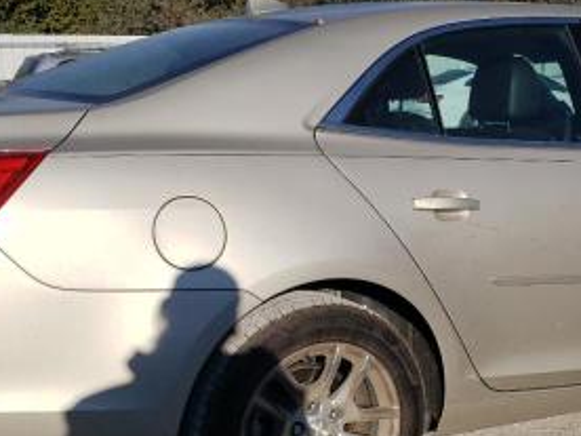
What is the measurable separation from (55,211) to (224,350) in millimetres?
569

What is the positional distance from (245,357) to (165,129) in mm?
653

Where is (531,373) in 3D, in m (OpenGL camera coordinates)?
(0.78, -0.51, -3.35)

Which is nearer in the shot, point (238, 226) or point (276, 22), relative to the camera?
point (238, 226)

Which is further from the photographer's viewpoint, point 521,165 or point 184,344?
point 521,165

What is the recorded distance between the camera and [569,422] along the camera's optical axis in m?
4.08

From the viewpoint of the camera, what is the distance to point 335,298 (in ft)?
9.89

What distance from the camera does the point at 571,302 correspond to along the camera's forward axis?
3.36 m

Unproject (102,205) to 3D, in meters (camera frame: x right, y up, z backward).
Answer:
(-0.48, 0.03, -2.73)

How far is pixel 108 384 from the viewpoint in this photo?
2737 millimetres

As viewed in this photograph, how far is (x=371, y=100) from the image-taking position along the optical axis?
3.20 meters

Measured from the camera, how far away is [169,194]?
2.79m

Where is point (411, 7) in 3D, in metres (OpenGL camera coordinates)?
(0.41, 0.70, -3.56)

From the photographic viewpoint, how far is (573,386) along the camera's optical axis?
3.46 metres

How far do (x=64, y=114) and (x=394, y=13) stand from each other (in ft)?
3.84

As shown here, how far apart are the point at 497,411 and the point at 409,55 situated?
1.18 m

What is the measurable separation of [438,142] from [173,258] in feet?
3.15

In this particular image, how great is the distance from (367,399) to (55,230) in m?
1.06

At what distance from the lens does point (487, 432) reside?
3997 mm

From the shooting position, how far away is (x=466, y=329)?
3202mm

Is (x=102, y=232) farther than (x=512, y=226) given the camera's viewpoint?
No
